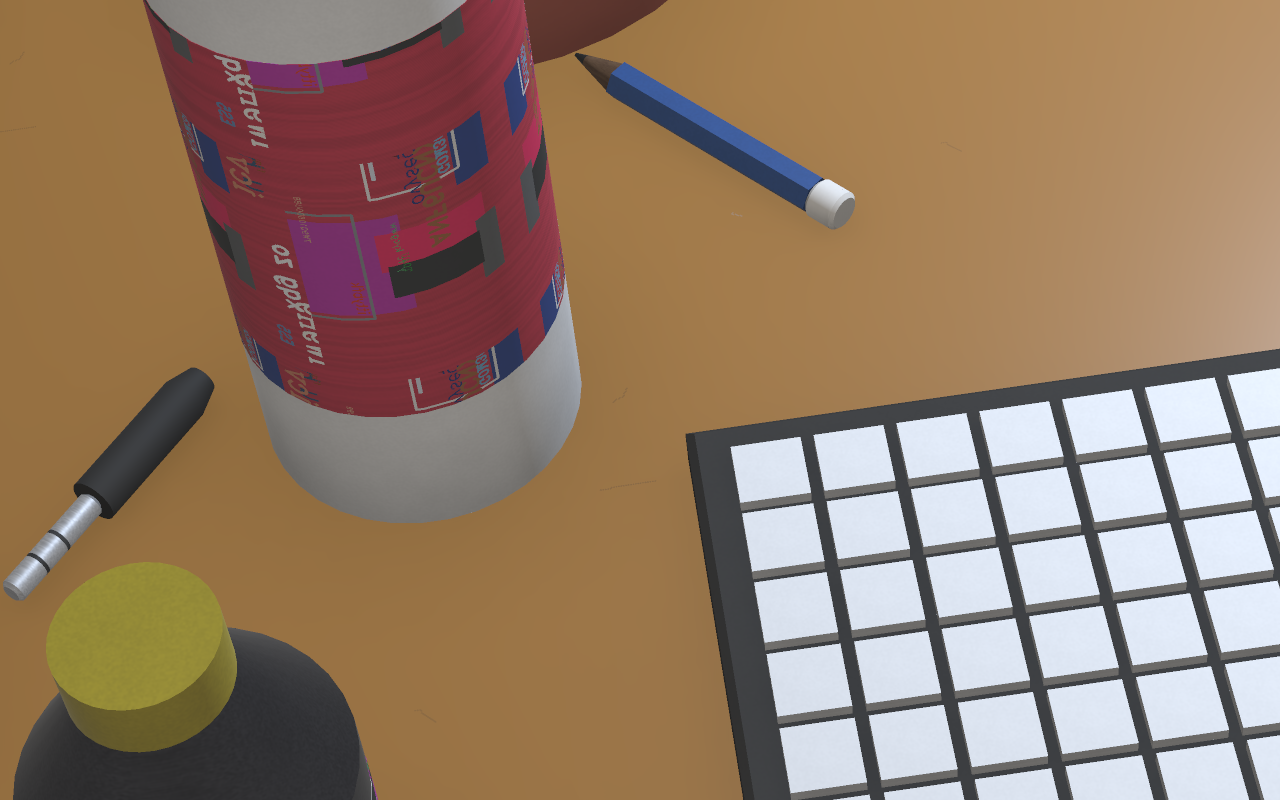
Query: closest to cam between the surface at (70, 793) and the plug at (118, 473)?
Result: The surface at (70, 793).
Query: Estimate depth: the pencil at (724, 141). Answer in cm. Roughly is fine. Don't use digits.
Result: Seventy-five centimetres.
Query: Does the surface at (1061, 690) appear closer to the camera than the surface at (946, 117) in this picture?
Result: Yes.
Query: Distance of the pencil at (724, 141) relative to the plug at (118, 473) (cm)? Roughly is fine. Don't use digits.
Result: Seventeen centimetres.
Query: Is distance camera to the surface at (775, 303) smaller than 100 centimetres?
Result: Yes.
Query: If I drew a straight line from the surface at (384, 518) to the surface at (70, 793), how long would it be (cm)? Roughly is fine. Don't use digits.
Result: Eighteen centimetres.
Query: How far away does the surface at (46, 678) sit from the point where this was shot (cm)? Roughly is fine. Don't use digits.
Result: Sixty-seven centimetres.
Query: Camera-to-surface at (384, 518) range (cm)? Roughly is fine. Don't use digits.
Result: Sixty-nine centimetres.
